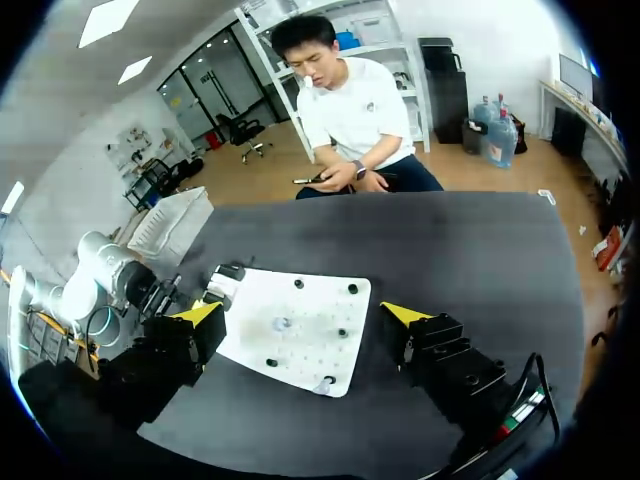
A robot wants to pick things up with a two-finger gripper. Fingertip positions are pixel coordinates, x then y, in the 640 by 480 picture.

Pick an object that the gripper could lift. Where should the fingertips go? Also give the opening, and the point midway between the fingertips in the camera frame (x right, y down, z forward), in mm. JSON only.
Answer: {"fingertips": [[229, 284], [239, 264]], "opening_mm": 42, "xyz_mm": [-134, 75, 362]}

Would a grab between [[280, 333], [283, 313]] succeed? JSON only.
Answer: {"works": true}

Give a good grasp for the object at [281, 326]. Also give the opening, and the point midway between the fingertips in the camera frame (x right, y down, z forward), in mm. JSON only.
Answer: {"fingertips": [[279, 335], [284, 311]], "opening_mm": 36, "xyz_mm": [-36, 124, 270]}

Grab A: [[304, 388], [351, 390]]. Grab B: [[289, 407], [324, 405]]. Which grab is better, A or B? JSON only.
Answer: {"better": "A", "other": "misses"}

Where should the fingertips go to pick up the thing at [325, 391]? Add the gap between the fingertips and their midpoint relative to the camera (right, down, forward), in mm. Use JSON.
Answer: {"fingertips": [[301, 386], [354, 389]], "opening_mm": 62, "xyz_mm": [21, 173, 188]}

